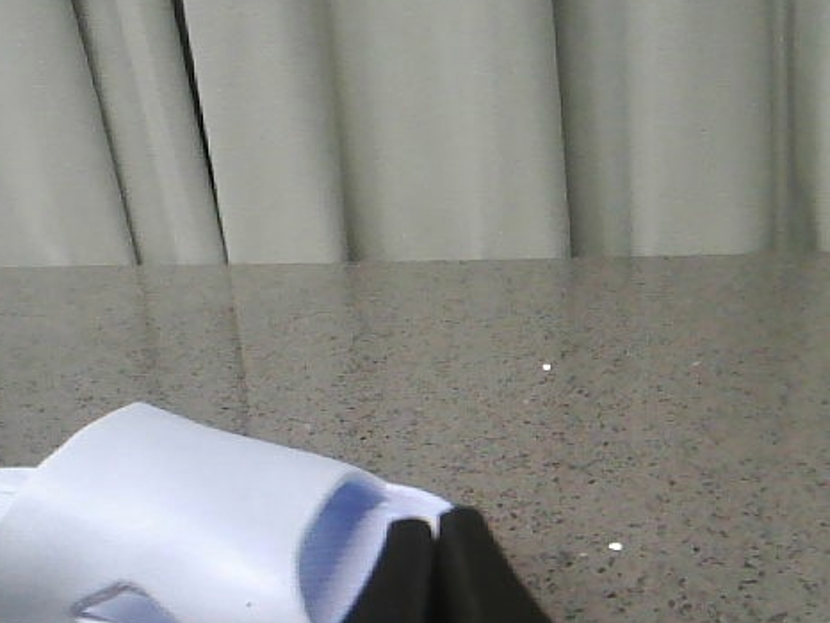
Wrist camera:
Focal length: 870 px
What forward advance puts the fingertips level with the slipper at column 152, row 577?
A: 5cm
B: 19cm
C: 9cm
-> C
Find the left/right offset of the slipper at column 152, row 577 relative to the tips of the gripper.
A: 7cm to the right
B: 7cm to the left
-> B
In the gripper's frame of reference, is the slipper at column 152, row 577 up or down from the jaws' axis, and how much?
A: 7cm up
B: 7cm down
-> B
